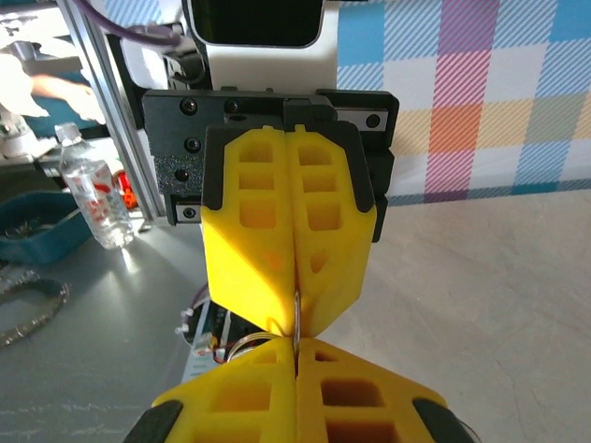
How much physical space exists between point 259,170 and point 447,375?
0.391m

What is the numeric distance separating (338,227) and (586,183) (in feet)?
2.793

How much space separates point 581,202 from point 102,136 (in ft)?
3.647

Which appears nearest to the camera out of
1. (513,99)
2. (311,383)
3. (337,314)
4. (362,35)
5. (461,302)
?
(311,383)

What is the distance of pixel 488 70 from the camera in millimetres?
615

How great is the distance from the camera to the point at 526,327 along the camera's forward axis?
0.444 metres

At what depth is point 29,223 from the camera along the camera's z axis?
0.777 m

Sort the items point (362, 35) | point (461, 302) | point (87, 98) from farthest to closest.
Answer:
1. point (87, 98)
2. point (362, 35)
3. point (461, 302)

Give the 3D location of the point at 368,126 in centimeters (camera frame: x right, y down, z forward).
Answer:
(3.2, -4.1, 15.8)

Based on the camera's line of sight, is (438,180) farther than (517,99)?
Yes

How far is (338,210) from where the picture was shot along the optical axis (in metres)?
0.105

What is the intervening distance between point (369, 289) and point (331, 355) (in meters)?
0.462

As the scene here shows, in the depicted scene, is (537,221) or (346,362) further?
(537,221)

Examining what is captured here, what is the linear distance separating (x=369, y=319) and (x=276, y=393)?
17.25 inches

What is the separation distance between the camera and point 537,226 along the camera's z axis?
601 millimetres

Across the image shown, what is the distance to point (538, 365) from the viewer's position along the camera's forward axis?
40.1 centimetres

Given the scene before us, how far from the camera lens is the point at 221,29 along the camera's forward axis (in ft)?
0.412

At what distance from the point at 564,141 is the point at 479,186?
16.2cm

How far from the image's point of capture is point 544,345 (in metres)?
0.421

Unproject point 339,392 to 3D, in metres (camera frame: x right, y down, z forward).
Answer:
(0.009, 0.034, 0.072)

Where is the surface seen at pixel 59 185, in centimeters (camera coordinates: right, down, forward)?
(-71.3, -10.9, 109.1)

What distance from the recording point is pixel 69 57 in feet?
2.307
